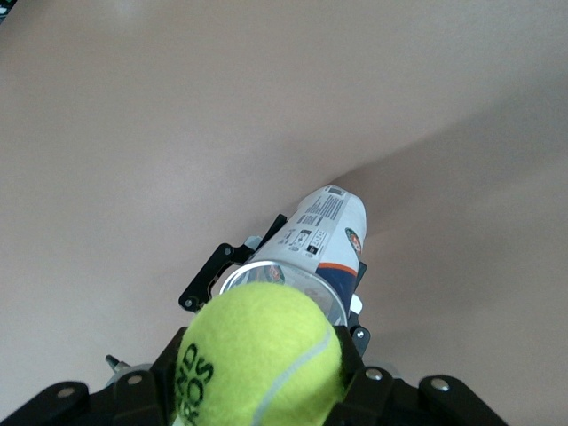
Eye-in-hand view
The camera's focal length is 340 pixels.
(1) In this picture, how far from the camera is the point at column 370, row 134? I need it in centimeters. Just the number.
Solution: 33.1
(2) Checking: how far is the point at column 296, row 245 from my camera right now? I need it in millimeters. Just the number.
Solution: 180
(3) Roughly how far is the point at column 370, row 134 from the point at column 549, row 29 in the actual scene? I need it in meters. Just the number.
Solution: 0.155
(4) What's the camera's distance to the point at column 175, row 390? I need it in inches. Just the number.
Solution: 4.4
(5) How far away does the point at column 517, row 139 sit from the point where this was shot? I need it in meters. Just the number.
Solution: 0.298
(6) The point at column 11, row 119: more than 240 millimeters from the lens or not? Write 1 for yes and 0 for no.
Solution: 1
